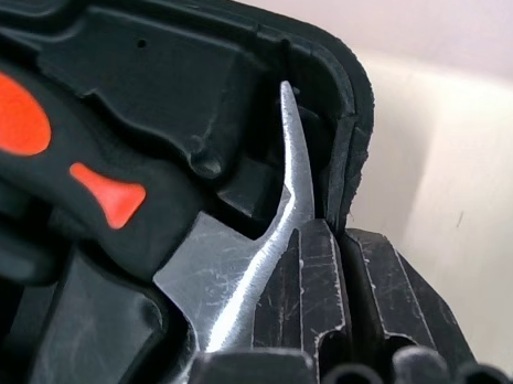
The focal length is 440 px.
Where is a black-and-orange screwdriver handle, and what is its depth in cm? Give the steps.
Location: (34, 134)
Opposite edges: (30, 191), (89, 111)
Size in pixels = √((89 − 30)² + (191 − 111)²) = 99 px
Physical size ≈ 2.7 cm
Distance = focal length × physical size ÷ size in pixels = 440 × 2.7 ÷ 99 = 12.0 cm
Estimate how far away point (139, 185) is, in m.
0.112
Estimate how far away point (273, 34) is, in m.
0.117
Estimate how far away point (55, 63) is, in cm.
12.5
